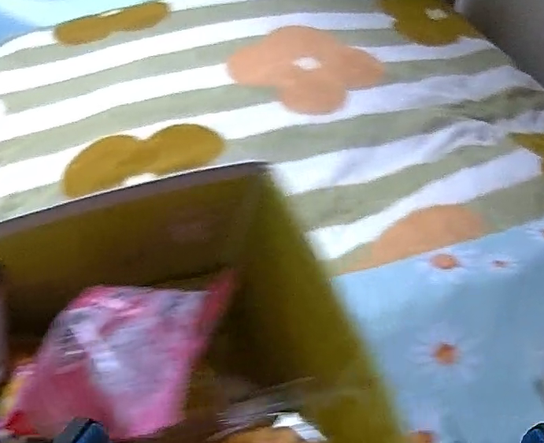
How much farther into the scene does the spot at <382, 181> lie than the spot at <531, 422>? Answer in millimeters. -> 379 millimeters
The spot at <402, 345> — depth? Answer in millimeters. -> 327 millimeters
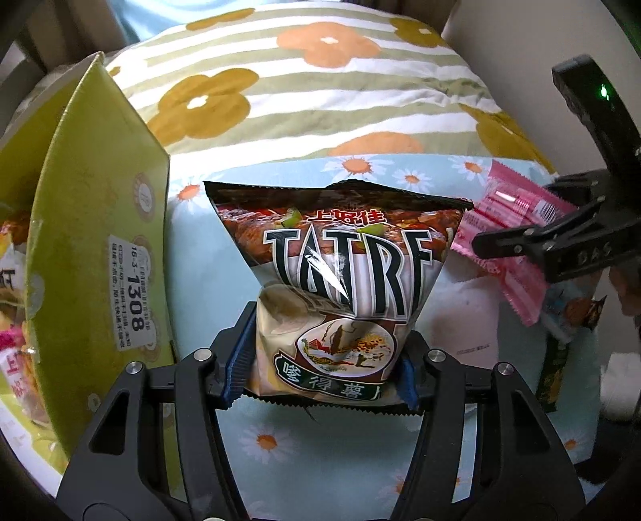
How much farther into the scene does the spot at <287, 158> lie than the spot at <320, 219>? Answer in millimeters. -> 298 millimeters
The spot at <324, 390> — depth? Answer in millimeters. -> 76 millimeters
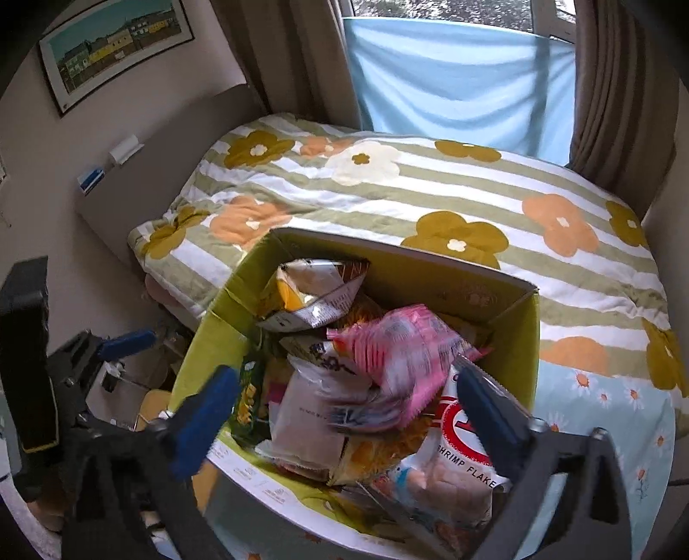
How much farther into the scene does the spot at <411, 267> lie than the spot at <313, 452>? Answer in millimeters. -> 37 millimeters
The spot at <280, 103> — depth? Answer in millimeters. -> 996 millimeters
